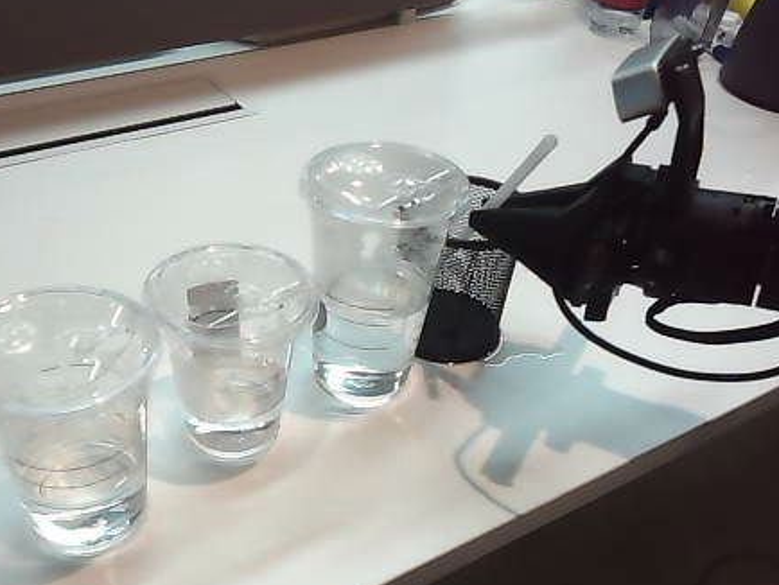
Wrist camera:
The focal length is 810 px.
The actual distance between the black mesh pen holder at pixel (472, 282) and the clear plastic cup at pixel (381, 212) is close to 12.4 cm.
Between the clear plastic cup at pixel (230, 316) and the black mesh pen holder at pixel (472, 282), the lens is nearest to the clear plastic cup.
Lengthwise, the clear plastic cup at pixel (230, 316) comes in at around 12.3 cm.
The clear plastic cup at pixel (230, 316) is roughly 7.4 cm across.
